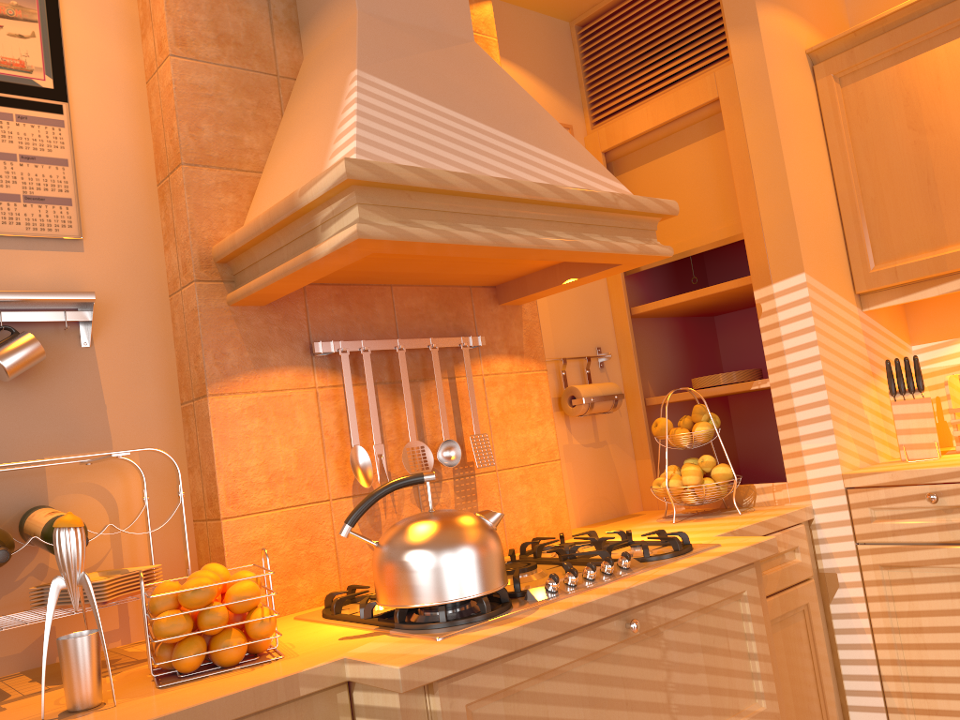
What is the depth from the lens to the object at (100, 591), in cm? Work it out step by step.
Edges: (29, 599), (158, 580)
Real size parallel to the image plane ≈ 23.8 cm
Apparent size = √((158 − 29)² + (599 − 580)²) = 130 px
Focal length ≈ 830 px
Depth = focal length × real size ÷ apparent size = 830 × 23.8 ÷ 130 = 152.0 cm
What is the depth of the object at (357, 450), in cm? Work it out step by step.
Edges: (339, 352), (368, 488)
Real size parallel to the image plane ≈ 31.5 cm
Apparent size = √((368 − 339)² + (488 − 352)²) = 139 px
Depth = focal length × real size ÷ apparent size = 830 × 31.5 ÷ 139 = 188.1 cm
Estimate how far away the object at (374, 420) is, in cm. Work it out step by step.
Edges: (361, 341), (382, 470)
Real size parallel to the image plane ≈ 30.3 cm
Apparent size = √((382 − 361)² + (470 − 341)²) = 131 px
Depth = focal length × real size ÷ apparent size = 830 × 30.3 ÷ 131 = 192.0 cm
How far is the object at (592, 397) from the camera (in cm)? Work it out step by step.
Edges: (560, 402), (624, 396)
Real size parallel to the image plane ≈ 19.8 cm
Apparent size = √((624 − 560)² + (402 − 396)²) = 64 px
Depth = focal length × real size ÷ apparent size = 830 × 19.8 ÷ 64 = 256.8 cm
